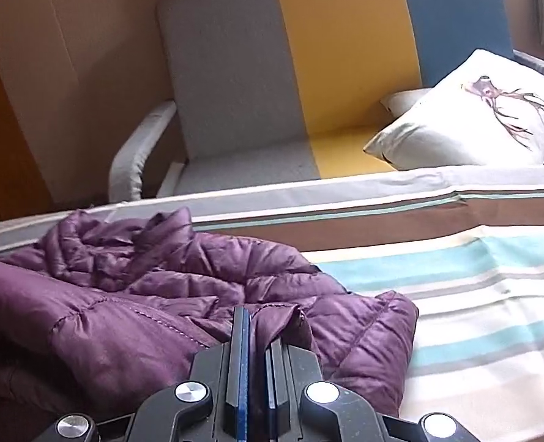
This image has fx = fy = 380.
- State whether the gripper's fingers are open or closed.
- The gripper's fingers are closed.
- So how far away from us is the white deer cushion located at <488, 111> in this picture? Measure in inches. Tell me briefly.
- Somewhere near 26.4 in.
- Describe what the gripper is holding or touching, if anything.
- The gripper is pinching a fold of puffy purple fabric.
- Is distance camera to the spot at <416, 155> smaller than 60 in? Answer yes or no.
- yes
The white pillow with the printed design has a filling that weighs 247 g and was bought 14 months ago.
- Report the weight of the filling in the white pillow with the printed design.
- The filling in the white pillow weighs 247 g.
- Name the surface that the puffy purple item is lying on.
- on a striped sheet
